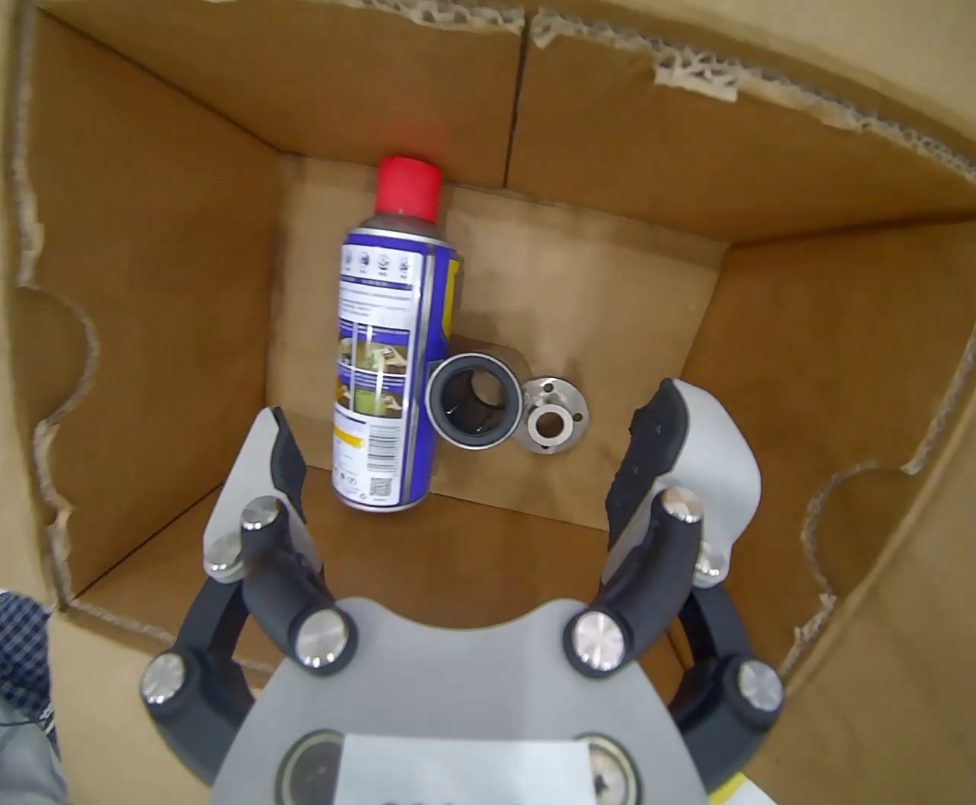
Is the blue spray can's width under 0.04 meters? no
How long is the blue spray can please? 0.189 meters
Please report the distance between the lens and the metal flange. 0.243 meters
